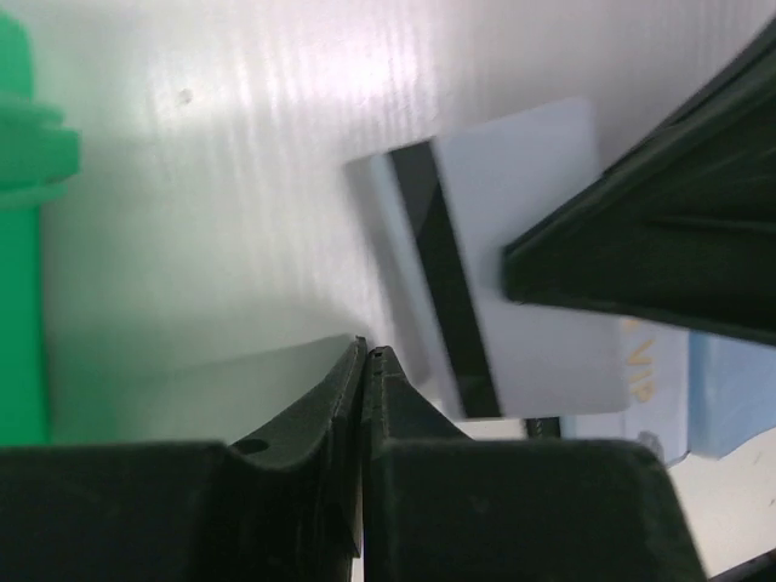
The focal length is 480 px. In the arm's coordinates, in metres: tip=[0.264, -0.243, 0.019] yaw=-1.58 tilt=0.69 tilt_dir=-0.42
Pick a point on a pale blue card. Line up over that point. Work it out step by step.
Pale blue card: at (734, 388)
Where the gripper would land: (366, 351)
Gap right in the picture: about 0.151 m
Gap up in the picture: about -0.031 m
Picture right, in the arm's axes = (cos(yaw), sin(yaw)) = (cos(-1.58), sin(-1.58)) = (-0.009, -1.000)
Picture up, in the arm's axes = (-sin(yaw), cos(yaw)) = (1.000, -0.009)
Move = gap right * picture right + gap up * picture up = 0.151 * (-0.009, -1.000) + (-0.031) * (1.000, -0.009) = (-0.032, -0.151) m
New position = tip + move = (0.264, -0.243) + (-0.032, -0.151) = (0.232, -0.394) m
Distance to move = sqrt((-0.032)^2 + (-0.151)^2) = 0.154 m
Lined up before moving (within 0.02 m)? 0.154 >= 0.02, so no
